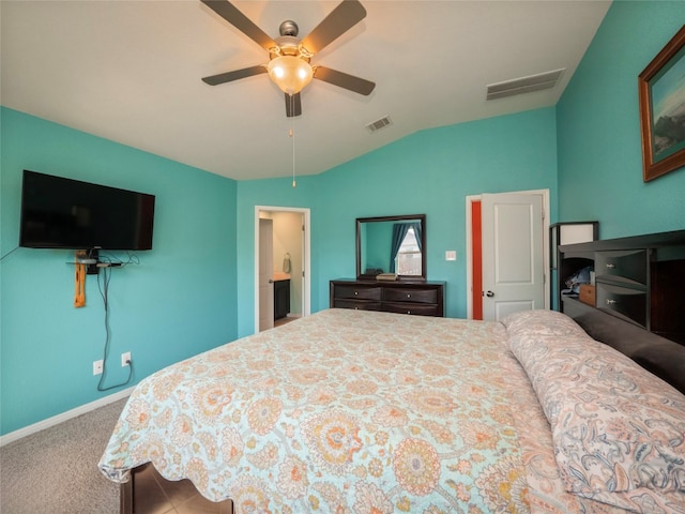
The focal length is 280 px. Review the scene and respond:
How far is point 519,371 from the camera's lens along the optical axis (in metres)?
1.20

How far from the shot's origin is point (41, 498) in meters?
1.51

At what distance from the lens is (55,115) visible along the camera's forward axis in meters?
2.07

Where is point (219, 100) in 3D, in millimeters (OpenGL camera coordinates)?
(-982, 1256, -2246)

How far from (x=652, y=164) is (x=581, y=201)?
3.73ft

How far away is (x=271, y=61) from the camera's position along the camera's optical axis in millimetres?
1554

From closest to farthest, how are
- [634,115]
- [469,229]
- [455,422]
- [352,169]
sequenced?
[455,422]
[634,115]
[469,229]
[352,169]

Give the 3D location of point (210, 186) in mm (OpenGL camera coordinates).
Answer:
(-1649, 875, -3498)

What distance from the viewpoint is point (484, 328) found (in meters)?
1.90

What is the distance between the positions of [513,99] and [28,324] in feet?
15.1

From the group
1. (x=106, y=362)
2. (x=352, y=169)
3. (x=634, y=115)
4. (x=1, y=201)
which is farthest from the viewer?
(x=352, y=169)

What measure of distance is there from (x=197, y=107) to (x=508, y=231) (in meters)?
3.18

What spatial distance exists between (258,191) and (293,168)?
0.60 m

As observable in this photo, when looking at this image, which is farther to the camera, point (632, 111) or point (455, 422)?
point (632, 111)

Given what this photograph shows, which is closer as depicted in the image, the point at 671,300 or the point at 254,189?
the point at 671,300

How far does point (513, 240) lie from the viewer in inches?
117

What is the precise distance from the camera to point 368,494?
782 mm

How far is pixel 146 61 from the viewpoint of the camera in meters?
1.77

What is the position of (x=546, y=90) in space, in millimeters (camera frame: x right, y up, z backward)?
(1976, 1613, -2717)

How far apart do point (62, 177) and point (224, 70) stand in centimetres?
150

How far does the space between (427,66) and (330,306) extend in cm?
289

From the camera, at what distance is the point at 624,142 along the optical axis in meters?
1.66

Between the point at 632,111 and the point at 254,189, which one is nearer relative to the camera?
the point at 632,111
